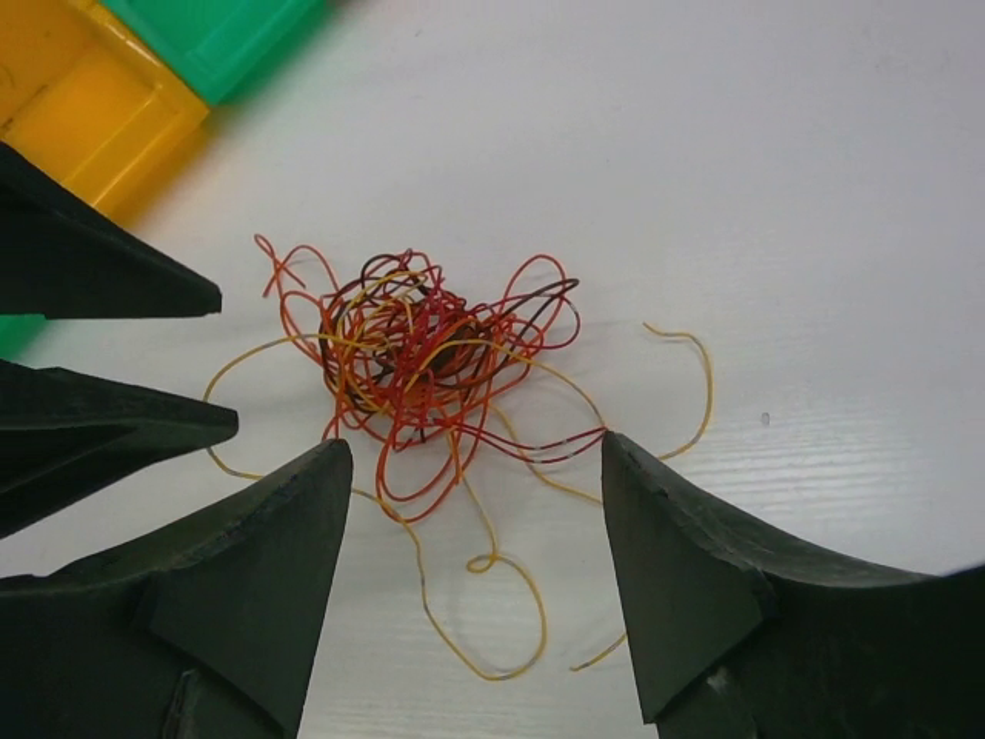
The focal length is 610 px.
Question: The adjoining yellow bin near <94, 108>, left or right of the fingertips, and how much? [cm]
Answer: Left 28.0 centimeters.

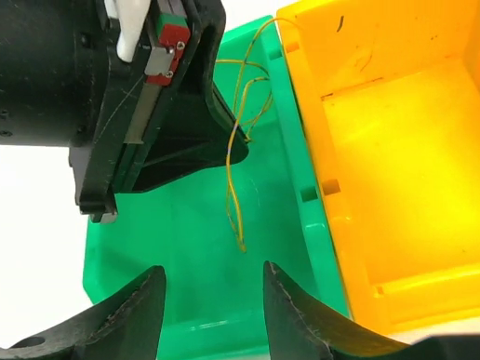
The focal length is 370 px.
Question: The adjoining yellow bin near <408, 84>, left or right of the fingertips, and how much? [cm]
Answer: Right 12.9 centimeters.

